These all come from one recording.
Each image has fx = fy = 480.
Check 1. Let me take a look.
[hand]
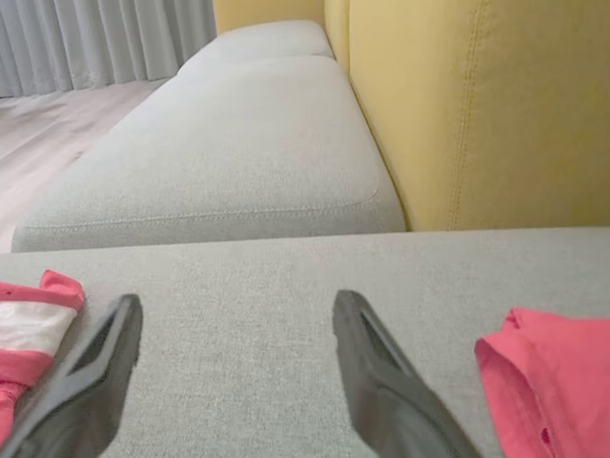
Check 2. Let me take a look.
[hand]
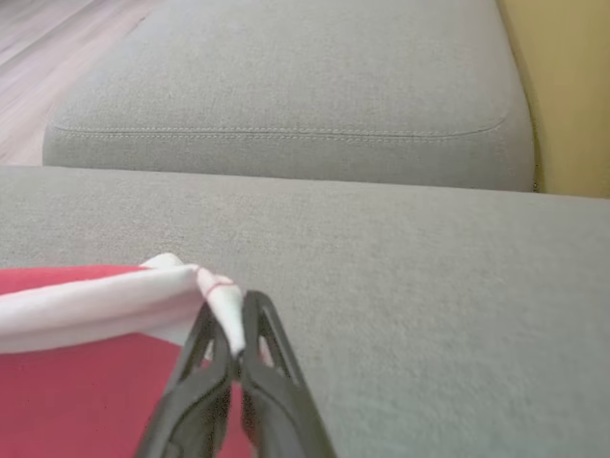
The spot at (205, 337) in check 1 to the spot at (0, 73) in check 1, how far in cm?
Around 429.8 centimeters
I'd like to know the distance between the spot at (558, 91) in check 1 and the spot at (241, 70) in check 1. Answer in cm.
Around 96.1 centimeters
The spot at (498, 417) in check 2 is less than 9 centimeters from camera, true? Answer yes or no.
No
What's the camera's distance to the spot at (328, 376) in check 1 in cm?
Around 27.8 centimeters
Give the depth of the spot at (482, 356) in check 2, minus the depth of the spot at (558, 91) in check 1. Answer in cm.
-27.5 centimeters
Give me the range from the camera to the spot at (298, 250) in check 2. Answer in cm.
Around 28.4 centimeters
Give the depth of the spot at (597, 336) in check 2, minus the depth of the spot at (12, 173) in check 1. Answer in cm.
-170.1 centimeters
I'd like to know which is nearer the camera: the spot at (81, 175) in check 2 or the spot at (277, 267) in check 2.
The spot at (277, 267) in check 2
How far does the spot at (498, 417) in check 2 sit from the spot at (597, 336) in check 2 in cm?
Around 7.0 centimeters
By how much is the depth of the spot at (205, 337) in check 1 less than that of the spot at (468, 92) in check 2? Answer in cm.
20.0 centimeters
